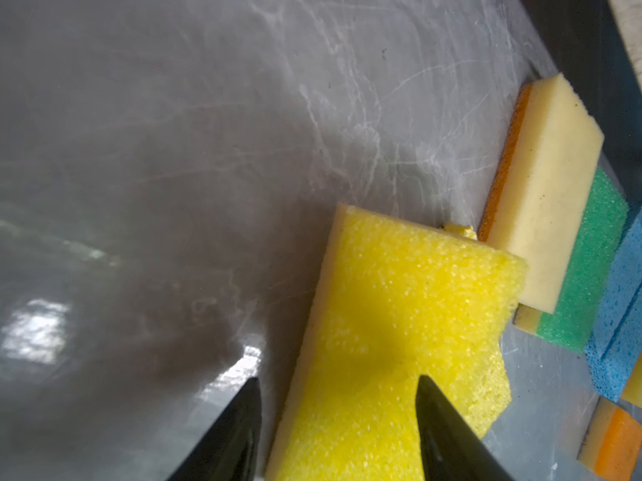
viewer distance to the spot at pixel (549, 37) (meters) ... 0.16
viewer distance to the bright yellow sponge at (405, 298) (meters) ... 0.09
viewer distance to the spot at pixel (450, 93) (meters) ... 0.14
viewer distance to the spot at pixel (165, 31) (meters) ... 0.09
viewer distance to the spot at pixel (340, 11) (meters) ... 0.11
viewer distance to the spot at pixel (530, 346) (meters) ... 0.21
